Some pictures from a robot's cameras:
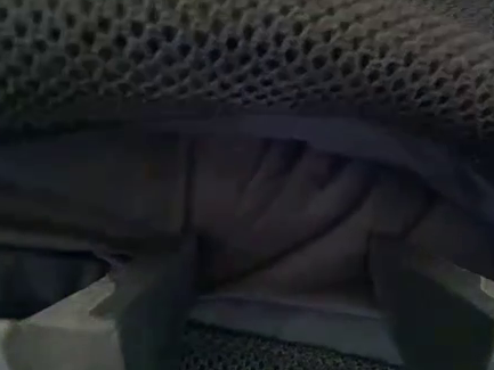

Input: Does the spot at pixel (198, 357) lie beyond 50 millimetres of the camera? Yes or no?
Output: yes
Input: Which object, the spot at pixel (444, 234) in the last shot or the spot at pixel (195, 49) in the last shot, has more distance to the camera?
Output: The spot at pixel (444, 234) in the last shot.
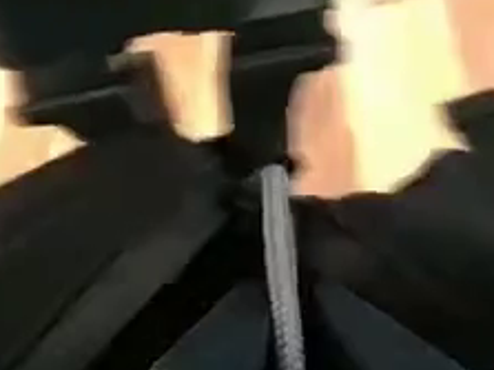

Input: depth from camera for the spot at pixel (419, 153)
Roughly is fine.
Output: About 329 millimetres from the camera.
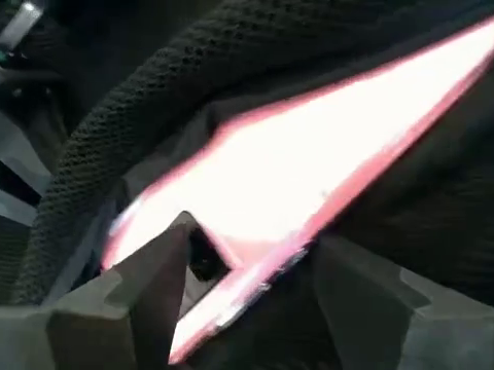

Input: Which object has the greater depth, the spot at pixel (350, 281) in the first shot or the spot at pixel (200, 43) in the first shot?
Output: My answer is the spot at pixel (350, 281) in the first shot.
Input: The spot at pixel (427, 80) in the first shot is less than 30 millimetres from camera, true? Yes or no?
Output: no
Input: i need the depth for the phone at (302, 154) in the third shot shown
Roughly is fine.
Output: I'd say 111 millimetres.
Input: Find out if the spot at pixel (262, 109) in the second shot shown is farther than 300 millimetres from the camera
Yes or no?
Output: no
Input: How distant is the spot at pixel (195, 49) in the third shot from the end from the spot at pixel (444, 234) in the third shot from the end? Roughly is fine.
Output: Approximately 87 millimetres.
